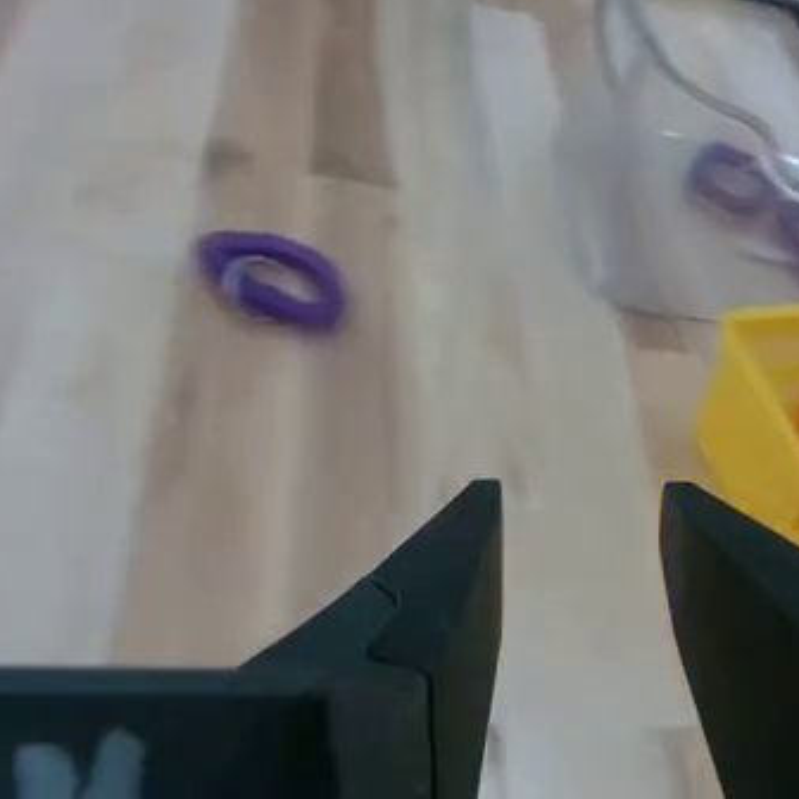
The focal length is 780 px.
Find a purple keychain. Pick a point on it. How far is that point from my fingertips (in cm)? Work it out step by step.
Where the fingertips would meet: pixel (582, 508), depth: about 10.9 cm
Purple keychain: pixel (229, 250), depth: about 29.0 cm
Forward = object depth - fingertip depth = 29.0 - 10.9 = 18.1 cm
Right of the fingertips: about -11.5 cm
Down from the fingertips: about -6.6 cm
Total distance = sqrt(forward^2 + right^2 + down^2) = sqrt(18.1^2 + (-11.5)^2 + (-6.6)^2) = 22.4 cm
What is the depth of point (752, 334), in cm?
27.2
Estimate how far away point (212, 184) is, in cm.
31.9
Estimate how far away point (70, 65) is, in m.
0.340
